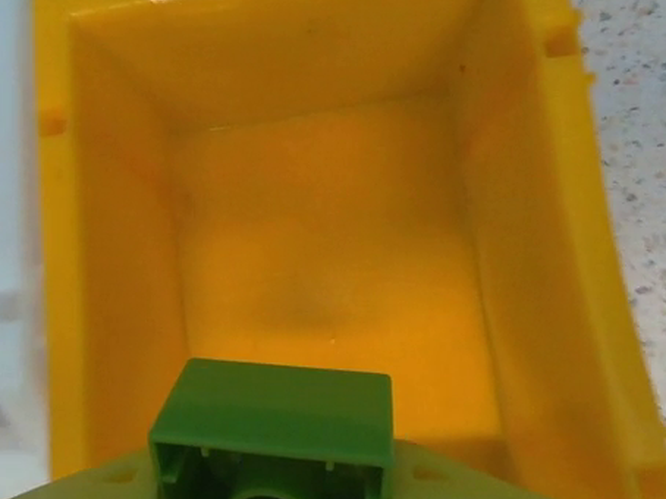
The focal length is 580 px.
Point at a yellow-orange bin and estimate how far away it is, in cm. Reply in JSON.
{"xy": [317, 153], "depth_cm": 19.7}
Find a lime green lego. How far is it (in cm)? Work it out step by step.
Position in the image: (275, 455)
Edge pixels: (160, 484), (390, 484)
Apparent size = 390 - 160 = 230 px
Actual size ≈ 3.0 cm
Depth = focal length × actual size / apparent size = 580 × 3.0 / 230 = 7.6 cm
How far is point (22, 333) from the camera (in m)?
0.123
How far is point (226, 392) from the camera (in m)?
0.084
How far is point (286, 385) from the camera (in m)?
0.087
